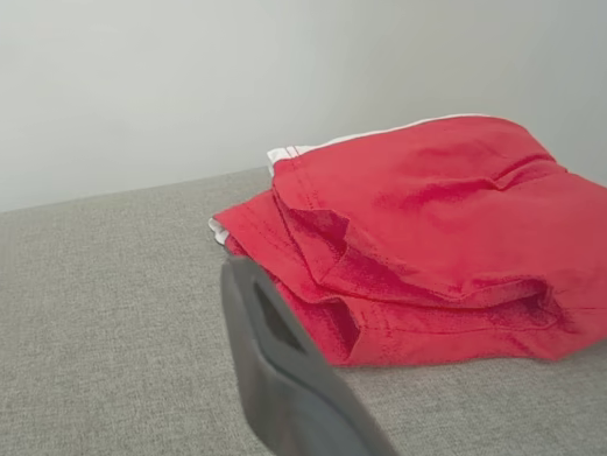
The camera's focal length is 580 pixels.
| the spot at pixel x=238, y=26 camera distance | 0.553 m |
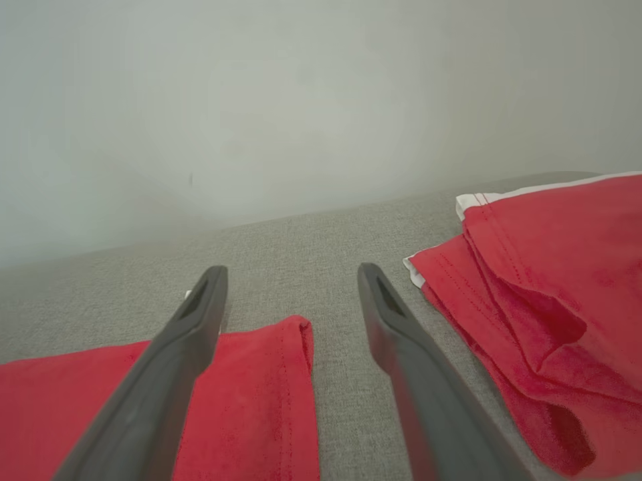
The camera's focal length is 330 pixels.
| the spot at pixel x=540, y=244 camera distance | 0.178 m |
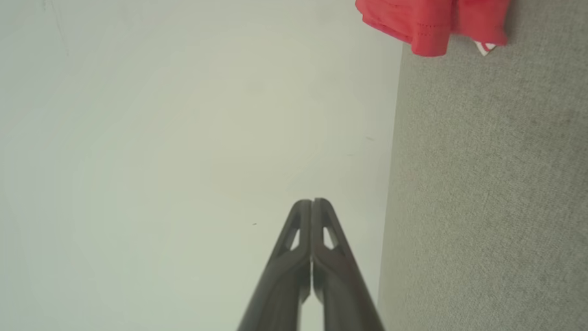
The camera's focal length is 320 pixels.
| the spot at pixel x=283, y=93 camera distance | 0.590 m |
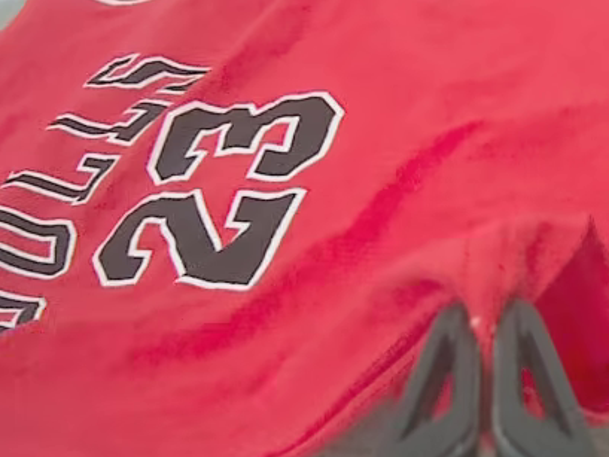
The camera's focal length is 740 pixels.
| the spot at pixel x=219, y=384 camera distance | 0.235 m |
